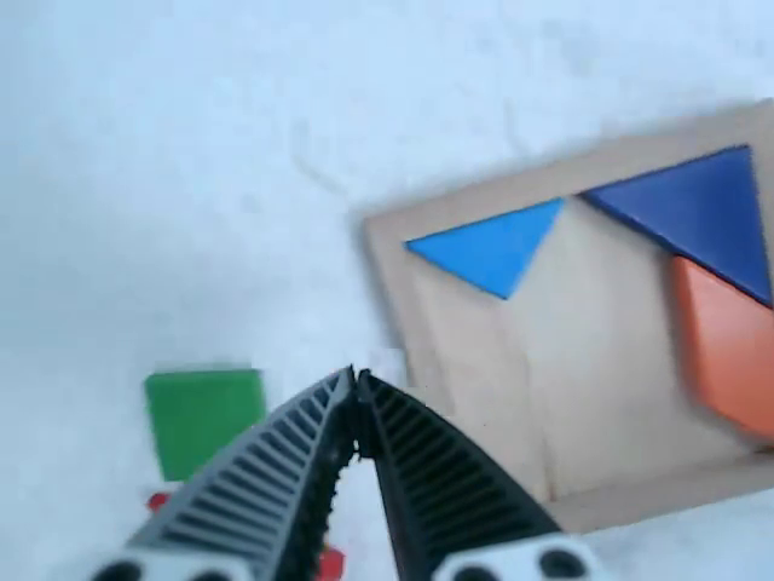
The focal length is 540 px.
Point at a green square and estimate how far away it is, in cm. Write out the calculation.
Location: (202, 416)
Endpoints: (151, 430), (265, 408)
Size in pixels = √((265 - 151)² + (430 - 408)²) = 116 px
Real size ≈ 3.7 cm
Distance = focal length × real size / size in pixels = 540 × 3.7 / 116 = 17.2 cm
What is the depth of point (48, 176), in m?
0.161
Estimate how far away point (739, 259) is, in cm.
15.9
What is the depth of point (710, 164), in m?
0.153
